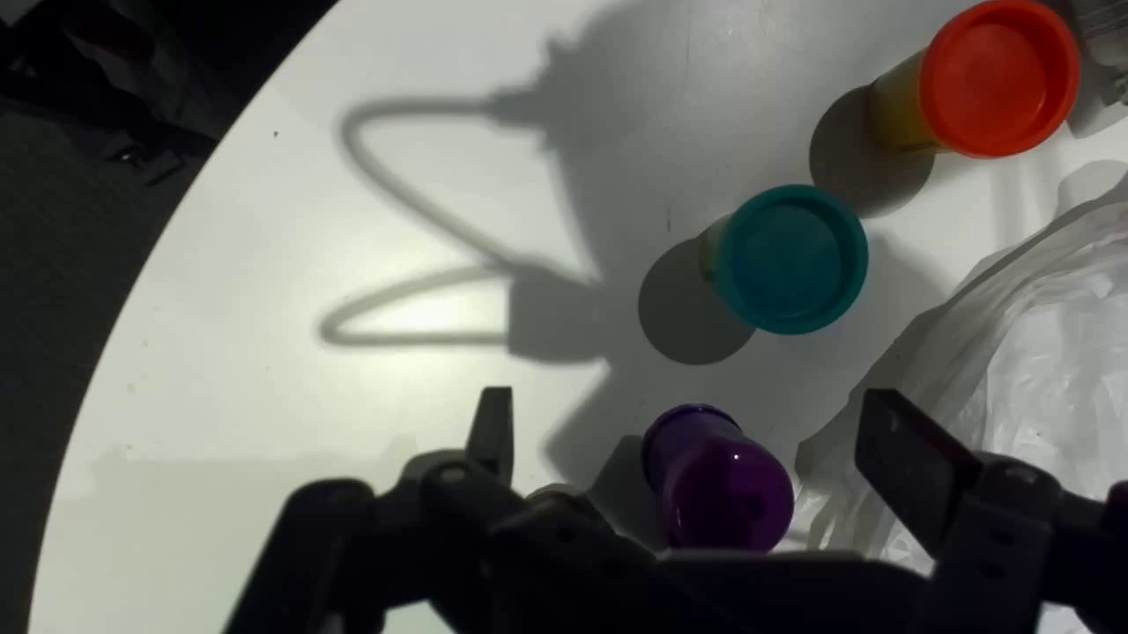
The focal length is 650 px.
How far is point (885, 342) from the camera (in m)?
0.284
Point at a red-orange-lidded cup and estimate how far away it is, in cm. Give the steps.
Position in the image: (1000, 79)
Edges: (937, 34), (1032, 147)
Size in pixels = sqrt((1032 - 937)**2 + (147 - 34)**2) = 148 px
Real size ~ 5.0 cm
Distance = focal length * real size / size in pixels = 650 * 5.0 / 148 = 22.0 cm
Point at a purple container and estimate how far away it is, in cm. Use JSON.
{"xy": [727, 484], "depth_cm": 22.1}
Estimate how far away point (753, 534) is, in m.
0.223
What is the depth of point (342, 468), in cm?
27.5
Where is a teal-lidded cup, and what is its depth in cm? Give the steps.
Position in the image: (791, 260)
Edges: (735, 315), (845, 205)
Size in pixels = sqrt((845 - 735)**2 + (315 - 205)**2) = 156 px
Real size ~ 5.1 cm
Distance = focal length * real size / size in pixels = 650 * 5.1 / 156 = 21.2 cm
